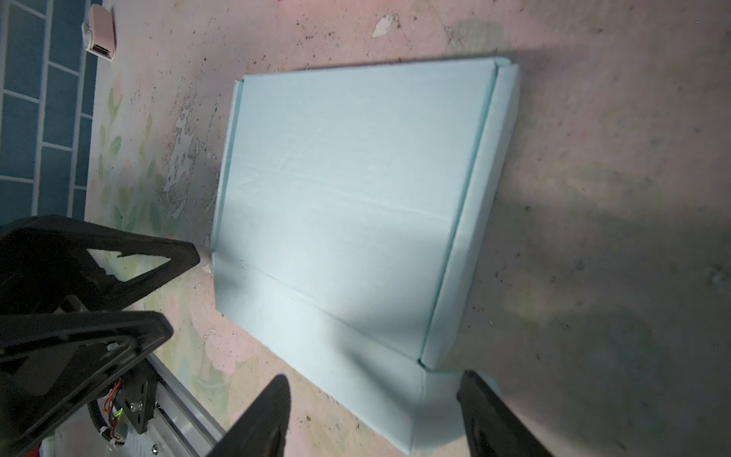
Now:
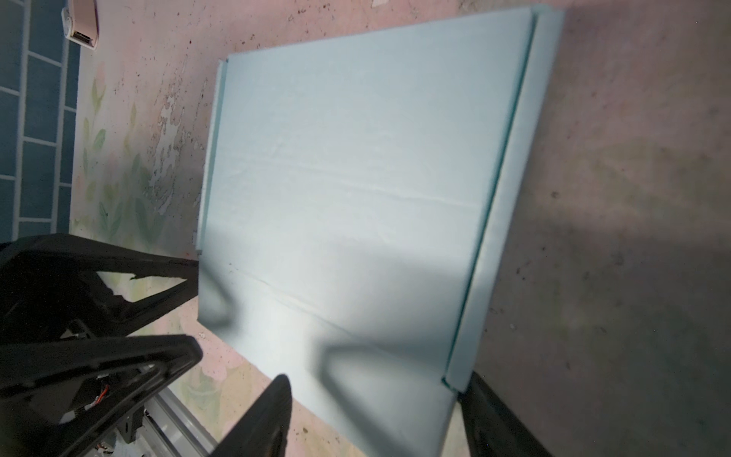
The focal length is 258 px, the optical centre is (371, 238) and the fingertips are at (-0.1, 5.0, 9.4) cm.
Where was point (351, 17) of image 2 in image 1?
[354, 45]
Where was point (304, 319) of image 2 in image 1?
[305, 309]
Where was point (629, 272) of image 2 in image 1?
[588, 276]
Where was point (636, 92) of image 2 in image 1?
[594, 123]
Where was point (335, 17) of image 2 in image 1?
[340, 44]
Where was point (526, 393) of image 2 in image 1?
[503, 382]
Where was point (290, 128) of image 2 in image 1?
[299, 148]
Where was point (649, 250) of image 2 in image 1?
[604, 257]
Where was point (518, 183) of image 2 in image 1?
[480, 202]
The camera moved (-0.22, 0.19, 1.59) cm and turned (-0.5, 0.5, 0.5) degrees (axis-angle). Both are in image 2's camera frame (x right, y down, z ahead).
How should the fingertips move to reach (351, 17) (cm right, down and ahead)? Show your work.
Same point in image 1: (354, 45)
Lens distortion: small
With the camera's turn undone = (354, 45) rotated by (0.5, -0.5, -0.5) degrees = (350, 42)
Disparity in y = 42 − 17 = 25 px
Pixels from centre = 42 − 238 = -196 px
Depth = (focal length × move down − pixels from centre × move ahead) ÷ disparity = (258 × 0.19 − (-196) × 1.59) ÷ 25 = (49.02 − (-311.64)) ÷ 25 = 360.66 ÷ 25 = 14.4 cm
Right of the camera ≈ -1.1 cm
Down from the camera ≈ -11.6 cm
Offset = (right, down, depth) − fingertips = (-1.1, -11.6, 14.4) − (-0.1, 5.0, 9.4) = (-1.0, -16.6, 5.0) cm
Between the fingers? no
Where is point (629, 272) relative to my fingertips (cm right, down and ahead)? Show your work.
Same point in image 1: (588, 276)
Lens distortion: small
With the camera's turn undone = (588, 276) rotated by (0.5, -0.5, -0.5) degrees = (584, 272)
Disparity in x = 584 − 629 = -45 px
Pixels from centre = 584 − 371 = 213 px
Depth = (focal length × move right − pixels from centre × move ahead) ÷ disparity = (258 × (-0.22) − 213 × 1.59) ÷ (-45) = (-56.76 − 338.67) ÷ (-45) = -395.43 ÷ (-45) = 8.8 cm
Right of the camera ≈ 8.8 cm
Down from the camera ≈ 1.0 cm
Offset = (right, down, depth) − fingertips = (8.8, 1.0, 8.8) − (-0.1, 5.0, 9.4) = (8.9, -4.0, -0.6) cm
Between the fingers? no
